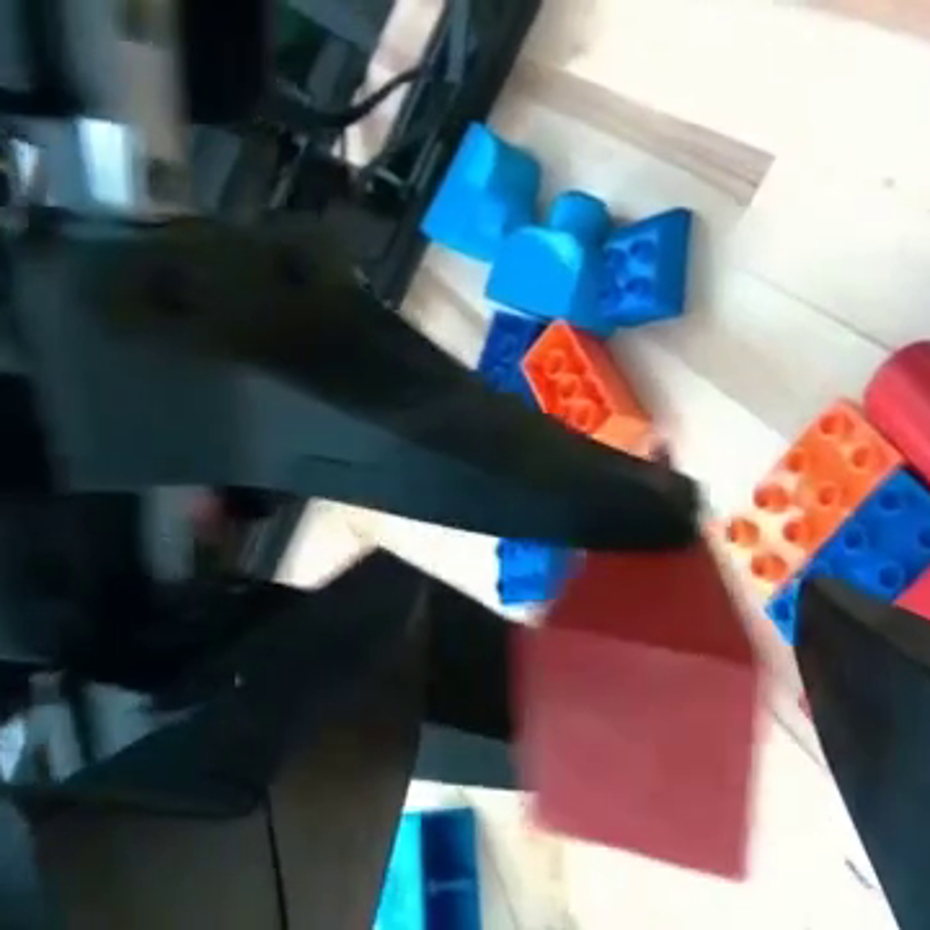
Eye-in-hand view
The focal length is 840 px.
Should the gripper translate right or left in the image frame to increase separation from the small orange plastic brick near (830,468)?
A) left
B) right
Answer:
A
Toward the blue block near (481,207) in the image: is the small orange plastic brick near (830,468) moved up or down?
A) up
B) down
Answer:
A
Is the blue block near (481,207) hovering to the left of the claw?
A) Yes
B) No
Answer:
A
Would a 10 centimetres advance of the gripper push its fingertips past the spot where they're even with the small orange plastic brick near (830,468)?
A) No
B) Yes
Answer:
A
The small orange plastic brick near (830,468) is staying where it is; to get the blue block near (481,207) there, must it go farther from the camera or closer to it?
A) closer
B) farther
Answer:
A
